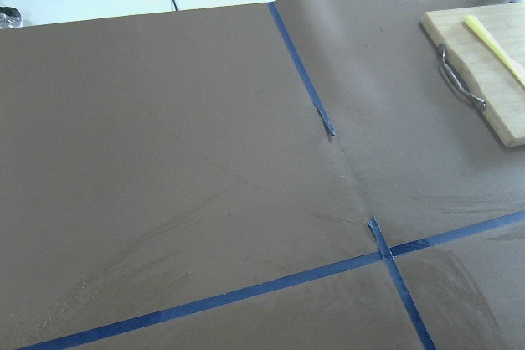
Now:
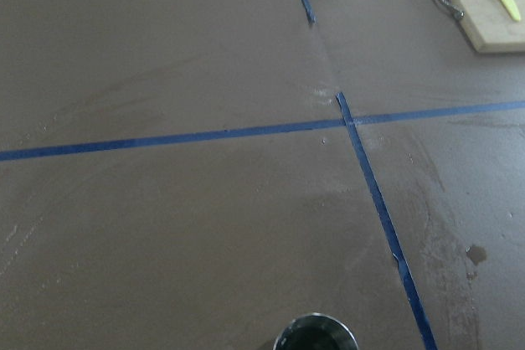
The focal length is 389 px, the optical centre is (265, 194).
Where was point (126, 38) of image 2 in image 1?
[139, 184]
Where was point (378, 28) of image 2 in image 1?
[400, 133]
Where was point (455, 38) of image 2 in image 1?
[481, 133]
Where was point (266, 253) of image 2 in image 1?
out of view
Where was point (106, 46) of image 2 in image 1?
[119, 197]
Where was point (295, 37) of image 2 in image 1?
[317, 156]
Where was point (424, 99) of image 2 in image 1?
[461, 213]
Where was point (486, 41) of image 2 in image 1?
[514, 136]
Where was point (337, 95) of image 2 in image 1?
[369, 223]
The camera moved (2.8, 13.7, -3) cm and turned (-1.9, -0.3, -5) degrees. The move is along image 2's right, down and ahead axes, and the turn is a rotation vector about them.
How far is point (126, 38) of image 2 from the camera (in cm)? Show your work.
Same point in image 1: (139, 184)
Lens distortion: small
Without the rotation = (139, 184) rotated by (1.9, 0.3, 5) degrees = (143, 160)
Disparity in y = 160 - 38 = 122 px
Pixels from centre = 160 - 194 = -34 px
Depth = (focal length * move down - pixels from centre * move ahead) / disparity = (389 * 13.7 - (-34) * (-3)) / 122 = (5329.3 - 102) / 122 = 5227.3 / 122 = 42.8 cm
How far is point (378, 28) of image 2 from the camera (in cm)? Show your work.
Same point in image 1: (400, 133)
Lens distortion: small
Without the rotation = (400, 133) rotated by (1.9, 0.3, 5) degrees = (408, 132)
Disparity in y = 132 - 28 = 104 px
Pixels from centre = 132 - 194 = -62 px
Depth = (focal length * move down - pixels from centre * move ahead) / disparity = (389 * 13.7 - (-62) * (-3)) / 104 = (5329.3 - 186) / 104 = 5143.3 / 104 = 49.5 cm
